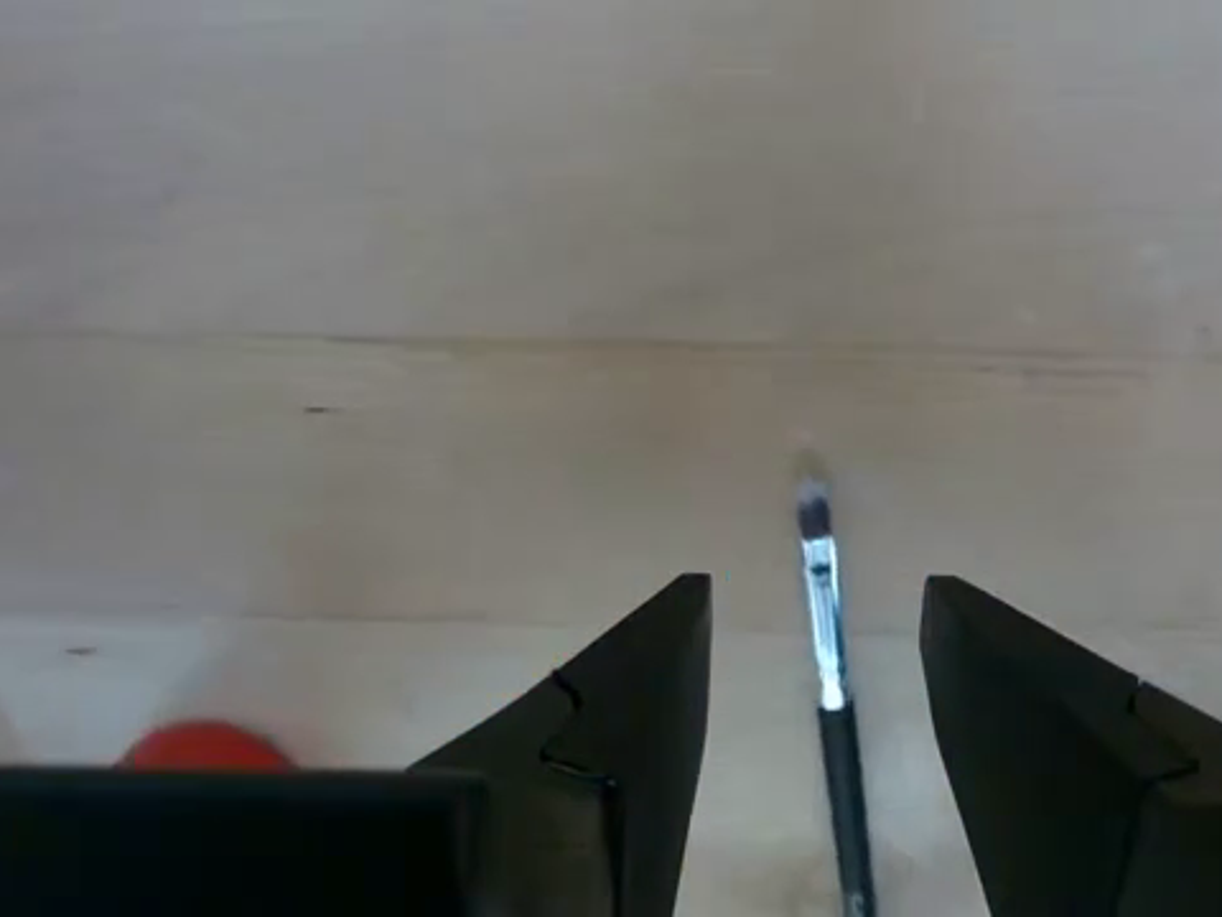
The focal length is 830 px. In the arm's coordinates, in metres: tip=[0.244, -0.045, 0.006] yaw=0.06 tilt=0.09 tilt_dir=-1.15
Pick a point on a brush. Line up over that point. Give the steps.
Brush: pixel (826, 676)
Spot straight below the gripper: (802, 547)
Gap right in the picture ≈ 0.004 m
Gap up in the picture ≈ -0.023 m
Picture right, in the arm's axes = (cos(yaw), sin(yaw)) = (cos(0.06), sin(0.06)) = (0.998, 0.060)
Picture up, in the arm's axes = (-sin(yaw), cos(yaw)) = (-0.060, 0.998)
Move = gap right * picture right + gap up * picture up = 0.004 * (0.998, 0.060) + (-0.023) * (-0.060, 0.998) = (0.005, -0.023) m
Goal = tip + move = (0.244, -0.045) + (0.005, -0.023) = (0.249, -0.068) m
Distance to move = sqrt(0.005^2 + (-0.023)^2) = 0.024 m
Already lined up (within 0.02 m)? 0.024 >= 0.02, so no
